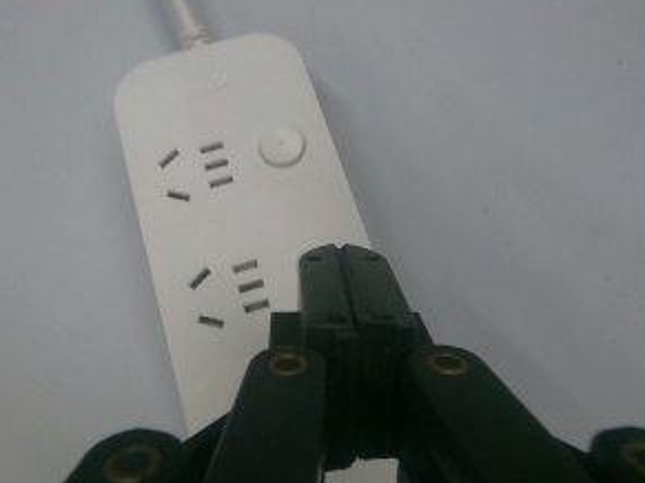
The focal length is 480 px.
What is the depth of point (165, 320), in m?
0.142
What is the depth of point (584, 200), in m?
0.182
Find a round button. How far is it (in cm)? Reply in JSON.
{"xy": [280, 145], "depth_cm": 15.4}
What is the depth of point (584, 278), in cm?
17.4
